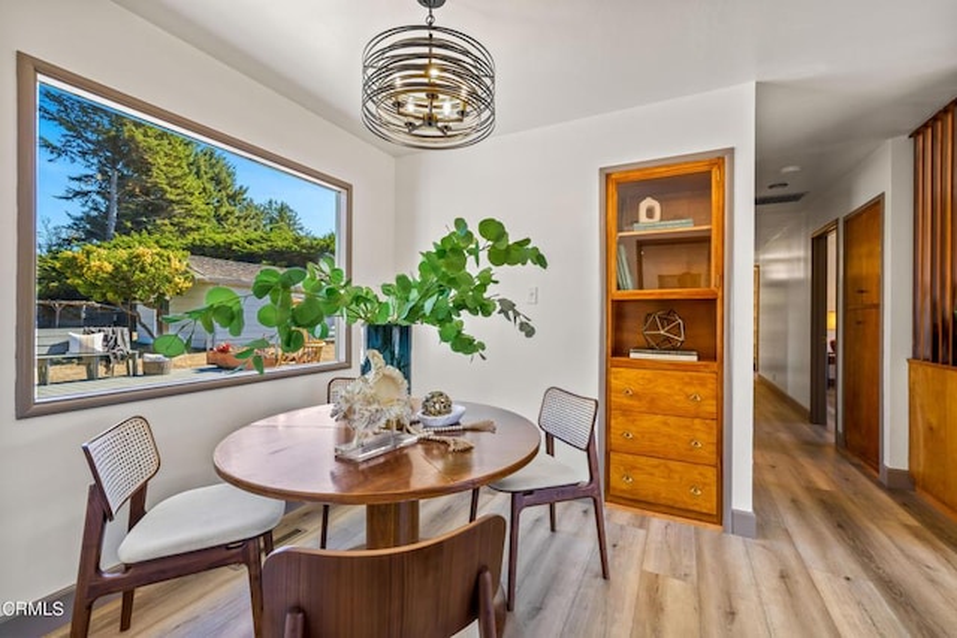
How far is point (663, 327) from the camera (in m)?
2.682
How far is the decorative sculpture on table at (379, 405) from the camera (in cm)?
141.2
